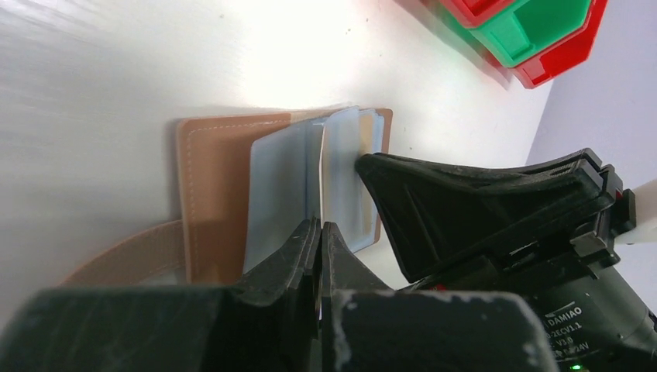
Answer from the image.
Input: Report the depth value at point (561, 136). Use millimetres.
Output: about 693 millimetres
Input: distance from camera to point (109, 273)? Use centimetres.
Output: about 12.5 centimetres
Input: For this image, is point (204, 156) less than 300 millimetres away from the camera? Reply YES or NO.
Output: YES
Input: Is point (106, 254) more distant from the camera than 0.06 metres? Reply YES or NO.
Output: YES
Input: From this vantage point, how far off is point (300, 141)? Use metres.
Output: about 0.179 metres
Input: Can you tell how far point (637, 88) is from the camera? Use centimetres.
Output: about 62.6 centimetres
